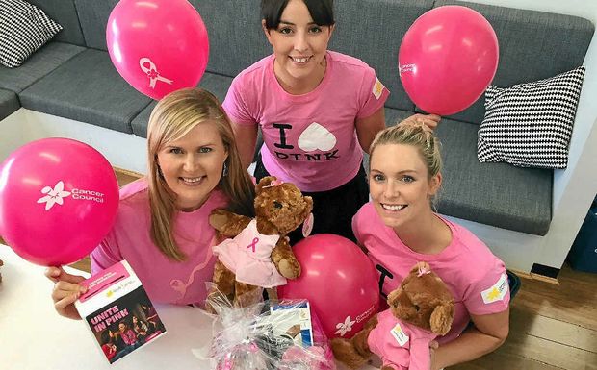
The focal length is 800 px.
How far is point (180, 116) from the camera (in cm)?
174.1
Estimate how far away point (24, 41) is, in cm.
346.4
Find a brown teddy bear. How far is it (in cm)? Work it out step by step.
Pixel: (259, 242)
Edges: (210, 309), (288, 183)
Apparent size = sqrt((288 - 210)^2 + (309 - 183)^2) = 148 px
Physical size ≈ 33.6 cm
Distance from the camera = focal length * physical size / apparent size = 800 * 33.6 / 148 = 181.6 cm
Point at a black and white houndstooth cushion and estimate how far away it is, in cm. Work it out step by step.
Pixel: (531, 121)
Edges: (479, 160), (584, 76)
Apparent size = sqrt((584 - 479)^2 + (160 - 76)^2) = 134 px
Physical size ≈ 45.8 cm
Distance from the camera = focal length * physical size / apparent size = 800 * 45.8 / 134 = 273.4 cm
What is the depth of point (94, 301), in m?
1.65
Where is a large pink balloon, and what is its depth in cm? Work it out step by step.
Pixel: (448, 59)
Edges: (425, 111), (470, 9)
Apparent size = sqrt((470 - 425)^2 + (111 - 9)^2) = 111 px
Physical size ≈ 26.8 cm
Distance from the camera = focal length * physical size / apparent size = 800 * 26.8 / 111 = 193.2 cm
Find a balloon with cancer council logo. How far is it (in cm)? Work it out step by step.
Pixel: (335, 283)
Edges: (308, 236), (360, 329)
Apparent size = sqrt((360 - 308)^2 + (329 - 236)^2) = 107 px
Physical size ≈ 23.6 cm
Distance from the camera = focal length * physical size / apparent size = 800 * 23.6 / 107 = 176.4 cm
